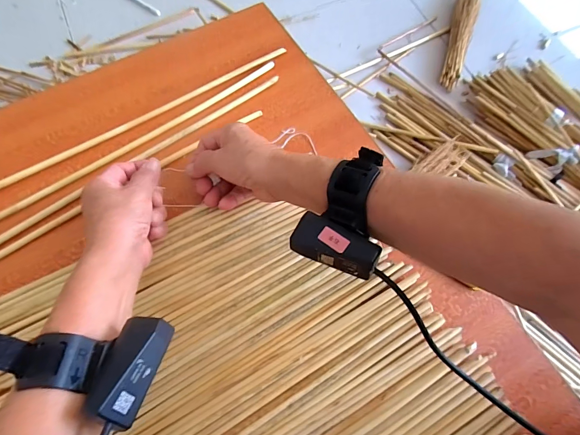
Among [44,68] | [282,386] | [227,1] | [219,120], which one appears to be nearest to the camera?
[282,386]

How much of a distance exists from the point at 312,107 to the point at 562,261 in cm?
34.3

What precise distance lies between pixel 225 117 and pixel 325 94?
0.449 ft

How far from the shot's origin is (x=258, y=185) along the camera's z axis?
1.110ft

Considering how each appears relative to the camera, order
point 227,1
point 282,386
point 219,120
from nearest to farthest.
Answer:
1. point 282,386
2. point 219,120
3. point 227,1

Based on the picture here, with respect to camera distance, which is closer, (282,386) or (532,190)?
(282,386)

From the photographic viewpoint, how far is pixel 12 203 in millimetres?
417

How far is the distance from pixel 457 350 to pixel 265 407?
0.20 m

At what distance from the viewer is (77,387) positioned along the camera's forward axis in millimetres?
240

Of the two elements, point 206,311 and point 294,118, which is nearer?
point 206,311

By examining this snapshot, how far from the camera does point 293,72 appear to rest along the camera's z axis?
486mm

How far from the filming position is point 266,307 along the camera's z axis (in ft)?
1.20

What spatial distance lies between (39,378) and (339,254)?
0.734ft

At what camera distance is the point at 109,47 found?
819mm

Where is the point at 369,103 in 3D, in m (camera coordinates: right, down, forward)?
(0.172, -0.246, 0.758)

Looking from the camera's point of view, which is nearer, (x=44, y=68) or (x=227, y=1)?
(x=44, y=68)

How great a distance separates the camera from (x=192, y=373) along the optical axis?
341 millimetres

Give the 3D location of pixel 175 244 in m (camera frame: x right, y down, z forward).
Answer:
(-0.129, 0.030, 0.393)

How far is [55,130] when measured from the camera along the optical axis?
0.46m

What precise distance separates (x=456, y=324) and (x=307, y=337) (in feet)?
0.52

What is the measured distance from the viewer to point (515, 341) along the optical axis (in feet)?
1.19

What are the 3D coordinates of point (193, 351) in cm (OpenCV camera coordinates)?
(-9.7, 13.4, 34.8)

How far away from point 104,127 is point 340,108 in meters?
0.31
